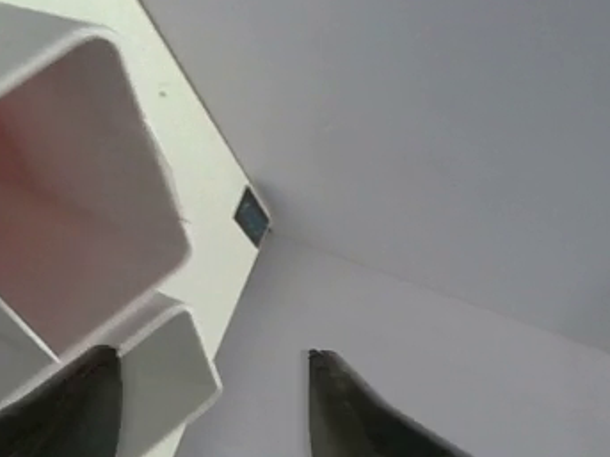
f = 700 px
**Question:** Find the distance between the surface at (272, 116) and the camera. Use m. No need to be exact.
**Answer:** About 0.47m.

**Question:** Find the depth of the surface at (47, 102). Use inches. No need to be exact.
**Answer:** Somewhere near 6in.

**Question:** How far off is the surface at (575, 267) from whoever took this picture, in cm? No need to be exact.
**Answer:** The depth is 52cm.

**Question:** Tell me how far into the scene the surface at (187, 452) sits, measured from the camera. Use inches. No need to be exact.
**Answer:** 29in from the camera.

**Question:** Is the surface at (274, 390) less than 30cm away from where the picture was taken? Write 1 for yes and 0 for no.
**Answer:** 0

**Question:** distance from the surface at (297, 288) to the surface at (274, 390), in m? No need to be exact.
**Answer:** approx 0.12m

